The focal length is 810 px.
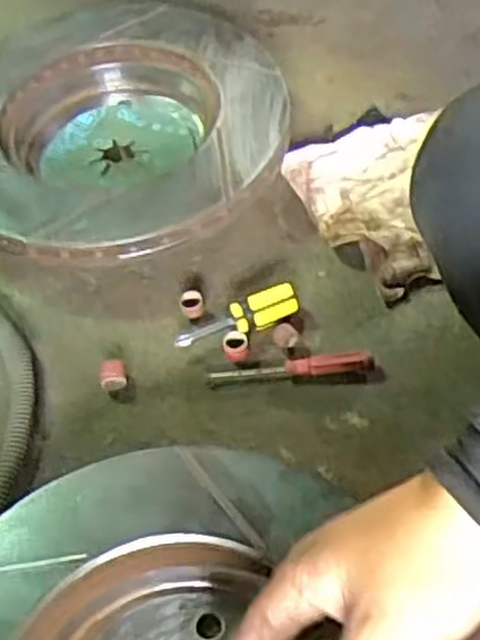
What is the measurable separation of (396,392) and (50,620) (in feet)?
0.76

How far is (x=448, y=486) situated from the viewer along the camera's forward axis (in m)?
0.28

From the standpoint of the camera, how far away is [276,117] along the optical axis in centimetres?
57.8

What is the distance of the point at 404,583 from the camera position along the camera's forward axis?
0.27m

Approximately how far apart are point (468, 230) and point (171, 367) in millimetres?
212

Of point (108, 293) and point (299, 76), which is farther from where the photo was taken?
point (299, 76)

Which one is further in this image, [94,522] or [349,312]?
[349,312]

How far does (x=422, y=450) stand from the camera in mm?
467

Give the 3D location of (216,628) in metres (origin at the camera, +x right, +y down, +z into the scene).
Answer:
(-0.011, 0.155, 0.408)

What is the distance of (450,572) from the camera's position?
27.0 centimetres

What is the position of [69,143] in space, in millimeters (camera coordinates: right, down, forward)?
(-129, -135, 630)

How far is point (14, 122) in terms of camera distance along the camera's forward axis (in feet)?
2.06

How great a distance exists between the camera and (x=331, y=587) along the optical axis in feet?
0.96

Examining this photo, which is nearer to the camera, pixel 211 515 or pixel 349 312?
pixel 211 515

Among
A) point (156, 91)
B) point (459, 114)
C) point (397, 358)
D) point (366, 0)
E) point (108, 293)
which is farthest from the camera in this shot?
point (366, 0)

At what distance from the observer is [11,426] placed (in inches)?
19.33

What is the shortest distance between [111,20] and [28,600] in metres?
0.45

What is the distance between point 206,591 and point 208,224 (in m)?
0.23

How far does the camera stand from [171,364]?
51.3 cm

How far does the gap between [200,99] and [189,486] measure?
33.4 cm

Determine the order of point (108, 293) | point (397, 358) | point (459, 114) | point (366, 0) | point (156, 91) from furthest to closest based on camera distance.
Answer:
point (366, 0) > point (156, 91) > point (108, 293) > point (397, 358) > point (459, 114)

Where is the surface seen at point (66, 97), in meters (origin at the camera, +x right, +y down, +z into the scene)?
(-0.136, -0.175, 0.650)
